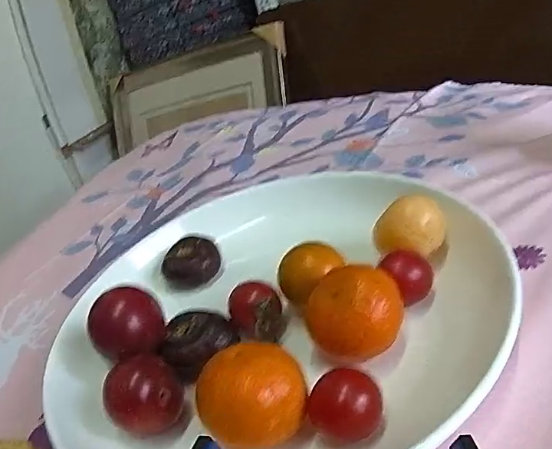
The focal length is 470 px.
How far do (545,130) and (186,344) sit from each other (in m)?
0.381

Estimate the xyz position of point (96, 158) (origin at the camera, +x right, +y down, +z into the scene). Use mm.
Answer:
(-632, -253, 1580)

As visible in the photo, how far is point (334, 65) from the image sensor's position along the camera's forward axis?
1.203 m

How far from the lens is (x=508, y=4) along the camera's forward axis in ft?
3.040

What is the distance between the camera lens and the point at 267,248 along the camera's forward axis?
1.071 ft

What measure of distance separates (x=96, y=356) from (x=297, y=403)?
0.150 meters

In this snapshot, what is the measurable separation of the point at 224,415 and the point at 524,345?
0.142 metres

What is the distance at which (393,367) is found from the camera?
0.204 m

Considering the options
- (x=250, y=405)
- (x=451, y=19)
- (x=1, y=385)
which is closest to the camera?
(x=250, y=405)

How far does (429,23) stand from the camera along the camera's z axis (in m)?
1.043

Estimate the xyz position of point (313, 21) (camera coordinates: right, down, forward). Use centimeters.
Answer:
(8.2, -54.9, 118.7)

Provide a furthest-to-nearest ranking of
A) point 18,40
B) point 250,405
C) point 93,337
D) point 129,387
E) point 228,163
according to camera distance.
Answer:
point 18,40 → point 228,163 → point 93,337 → point 129,387 → point 250,405

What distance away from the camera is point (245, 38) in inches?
50.07

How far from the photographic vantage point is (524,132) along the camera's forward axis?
0.406 meters

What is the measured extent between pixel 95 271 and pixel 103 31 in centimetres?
143.3

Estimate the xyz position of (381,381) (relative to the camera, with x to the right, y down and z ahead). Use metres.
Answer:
(0.047, 0.069, 0.199)

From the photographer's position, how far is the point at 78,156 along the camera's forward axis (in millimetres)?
1518

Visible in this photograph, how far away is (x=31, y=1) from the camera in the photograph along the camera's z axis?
4.182 feet

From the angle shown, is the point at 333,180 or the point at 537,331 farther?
the point at 333,180

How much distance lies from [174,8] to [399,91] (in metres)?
0.811

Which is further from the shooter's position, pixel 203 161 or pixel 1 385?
pixel 203 161

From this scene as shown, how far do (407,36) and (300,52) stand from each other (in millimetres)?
292

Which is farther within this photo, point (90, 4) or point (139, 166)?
point (90, 4)
